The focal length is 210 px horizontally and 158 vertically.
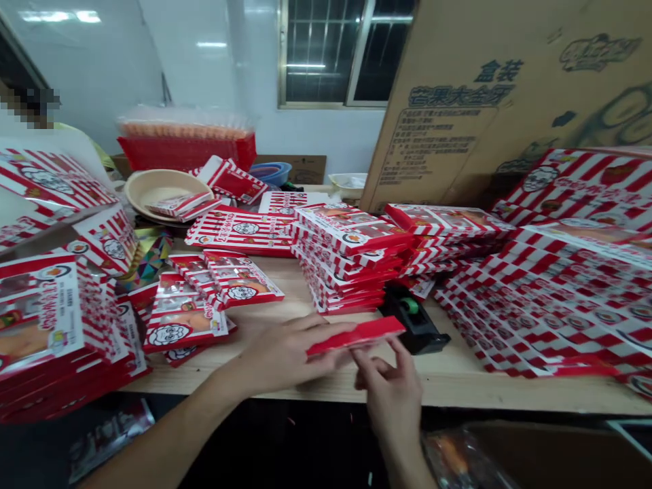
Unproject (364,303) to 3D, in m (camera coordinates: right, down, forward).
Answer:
(0.079, 0.168, 0.486)

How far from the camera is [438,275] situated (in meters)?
0.588

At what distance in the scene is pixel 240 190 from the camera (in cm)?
77.2

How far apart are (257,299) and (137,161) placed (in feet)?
2.710

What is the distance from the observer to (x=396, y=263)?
17.89 inches

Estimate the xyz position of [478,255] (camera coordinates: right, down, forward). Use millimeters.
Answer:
(304, 28, 513)

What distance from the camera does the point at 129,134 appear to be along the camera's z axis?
1.996 ft

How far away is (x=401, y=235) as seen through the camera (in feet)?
1.284

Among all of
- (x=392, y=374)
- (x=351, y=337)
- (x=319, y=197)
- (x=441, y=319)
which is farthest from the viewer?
(x=319, y=197)

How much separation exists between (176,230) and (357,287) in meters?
0.602

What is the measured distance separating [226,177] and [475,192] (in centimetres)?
72.9

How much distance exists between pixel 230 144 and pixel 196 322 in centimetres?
75.3

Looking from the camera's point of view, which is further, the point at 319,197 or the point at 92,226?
the point at 319,197

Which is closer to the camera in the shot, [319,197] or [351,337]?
[351,337]

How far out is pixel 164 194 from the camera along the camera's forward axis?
0.612 m

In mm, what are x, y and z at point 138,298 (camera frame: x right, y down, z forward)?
(-420, 162, 408)

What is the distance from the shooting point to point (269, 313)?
45.6 cm

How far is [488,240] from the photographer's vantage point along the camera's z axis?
51.1 cm

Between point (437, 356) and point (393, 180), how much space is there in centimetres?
46.7

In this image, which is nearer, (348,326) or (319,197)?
(348,326)

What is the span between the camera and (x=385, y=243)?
37.6 centimetres

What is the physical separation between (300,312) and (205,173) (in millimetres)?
679

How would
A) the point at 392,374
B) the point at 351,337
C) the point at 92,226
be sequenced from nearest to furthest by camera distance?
the point at 351,337 → the point at 392,374 → the point at 92,226
